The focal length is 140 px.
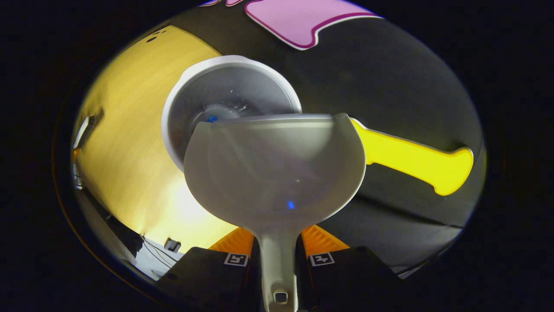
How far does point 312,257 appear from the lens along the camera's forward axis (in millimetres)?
63

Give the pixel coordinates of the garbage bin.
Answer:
[190, 91]

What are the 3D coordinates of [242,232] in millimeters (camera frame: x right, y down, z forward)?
(-31, 72, 103)

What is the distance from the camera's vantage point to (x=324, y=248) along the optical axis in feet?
0.250

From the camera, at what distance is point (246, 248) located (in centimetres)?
8.0

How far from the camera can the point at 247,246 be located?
82 millimetres

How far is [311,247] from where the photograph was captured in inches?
3.15

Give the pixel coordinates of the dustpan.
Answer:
(277,173)

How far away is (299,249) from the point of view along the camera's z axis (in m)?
0.080

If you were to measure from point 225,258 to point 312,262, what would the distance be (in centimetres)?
5.2

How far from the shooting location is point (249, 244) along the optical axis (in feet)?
0.279

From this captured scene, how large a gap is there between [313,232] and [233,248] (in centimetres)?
6.6

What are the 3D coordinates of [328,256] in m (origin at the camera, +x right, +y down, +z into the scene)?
(0.031, 0.068, 0.061)

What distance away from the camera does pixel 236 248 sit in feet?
0.258
